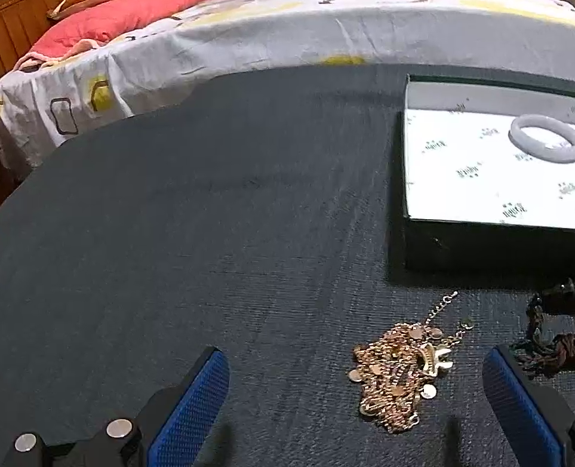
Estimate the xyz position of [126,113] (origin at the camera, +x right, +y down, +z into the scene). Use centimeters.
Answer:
(-35.9, -25.8, 71.9)

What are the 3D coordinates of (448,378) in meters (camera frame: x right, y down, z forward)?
(0.066, 0.061, 0.135)

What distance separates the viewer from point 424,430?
0.121 meters

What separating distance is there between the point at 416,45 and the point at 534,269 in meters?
0.458

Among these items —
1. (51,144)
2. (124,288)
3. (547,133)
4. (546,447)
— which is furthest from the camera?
(51,144)

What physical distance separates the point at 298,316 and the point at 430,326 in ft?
0.207

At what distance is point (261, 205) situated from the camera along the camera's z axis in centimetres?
24.7

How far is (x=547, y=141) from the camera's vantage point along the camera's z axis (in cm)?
25.2

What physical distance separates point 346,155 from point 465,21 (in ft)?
1.254

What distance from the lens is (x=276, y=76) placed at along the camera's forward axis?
507 mm

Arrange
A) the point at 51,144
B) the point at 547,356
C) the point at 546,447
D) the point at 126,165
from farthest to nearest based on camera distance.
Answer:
the point at 51,144
the point at 126,165
the point at 547,356
the point at 546,447

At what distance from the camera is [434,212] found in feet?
0.688

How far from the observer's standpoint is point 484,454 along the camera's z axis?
0.107 m

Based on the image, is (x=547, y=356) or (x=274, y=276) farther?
(x=274, y=276)

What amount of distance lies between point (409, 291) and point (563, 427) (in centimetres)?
11.7

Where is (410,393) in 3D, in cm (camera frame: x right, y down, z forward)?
(4.8, 6.5, 13.3)

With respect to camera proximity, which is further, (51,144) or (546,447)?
(51,144)

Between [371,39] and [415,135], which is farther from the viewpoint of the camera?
[371,39]

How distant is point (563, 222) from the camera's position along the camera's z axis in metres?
0.182

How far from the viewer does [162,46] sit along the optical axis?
63.8 centimetres

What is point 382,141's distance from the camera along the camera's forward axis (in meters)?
0.284

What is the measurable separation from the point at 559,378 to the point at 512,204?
121 mm

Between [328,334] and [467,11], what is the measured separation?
0.539 meters
